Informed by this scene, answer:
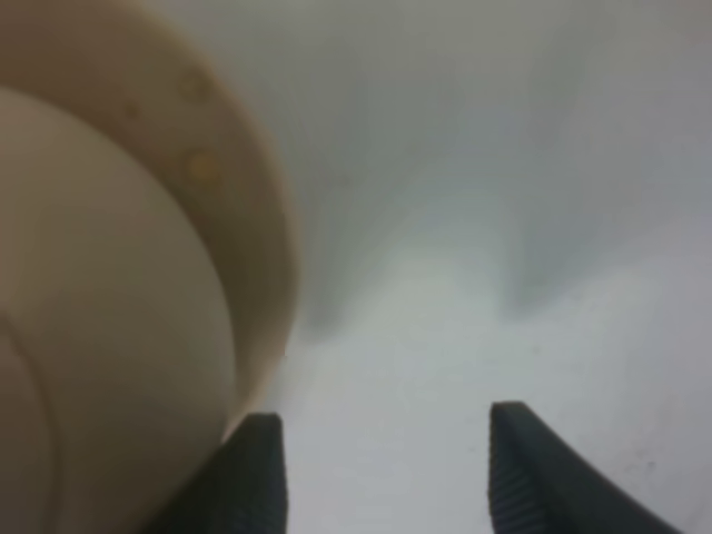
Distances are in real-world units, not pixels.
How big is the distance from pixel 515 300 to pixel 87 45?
10.7cm

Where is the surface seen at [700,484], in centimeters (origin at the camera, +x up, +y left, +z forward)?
(-5.6, -9.2, 17.9)

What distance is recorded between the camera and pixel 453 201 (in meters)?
0.150

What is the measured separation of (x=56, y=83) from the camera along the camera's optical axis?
0.432 ft

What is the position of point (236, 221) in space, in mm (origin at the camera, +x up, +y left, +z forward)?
(11, 25, 144)

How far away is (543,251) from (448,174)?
0.030 metres

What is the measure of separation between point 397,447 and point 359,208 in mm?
63

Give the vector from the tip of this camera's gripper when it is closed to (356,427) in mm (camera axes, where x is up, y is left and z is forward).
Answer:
(-8, 4, 48)

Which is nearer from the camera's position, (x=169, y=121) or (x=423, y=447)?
(x=169, y=121)

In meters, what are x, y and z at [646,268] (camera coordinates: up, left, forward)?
(0.001, -0.070, 0.161)

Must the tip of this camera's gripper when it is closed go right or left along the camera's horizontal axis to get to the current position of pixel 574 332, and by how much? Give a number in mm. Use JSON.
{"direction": "right", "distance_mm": 49}

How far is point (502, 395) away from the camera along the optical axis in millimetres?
167

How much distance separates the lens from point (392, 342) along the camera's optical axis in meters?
0.161

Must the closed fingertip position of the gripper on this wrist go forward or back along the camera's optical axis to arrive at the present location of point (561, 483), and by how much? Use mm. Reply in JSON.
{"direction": "back", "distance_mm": 32}

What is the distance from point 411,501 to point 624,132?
0.341 ft

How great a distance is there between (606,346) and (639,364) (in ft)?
0.033

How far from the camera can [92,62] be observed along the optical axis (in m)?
0.131

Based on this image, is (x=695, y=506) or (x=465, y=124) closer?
(x=465, y=124)

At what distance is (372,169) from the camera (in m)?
0.144

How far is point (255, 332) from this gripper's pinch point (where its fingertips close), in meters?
0.047

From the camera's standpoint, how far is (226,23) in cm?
13.2

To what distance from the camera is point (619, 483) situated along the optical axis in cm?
17.7

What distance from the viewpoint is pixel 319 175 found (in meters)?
0.143

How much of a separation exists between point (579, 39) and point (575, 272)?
0.052m
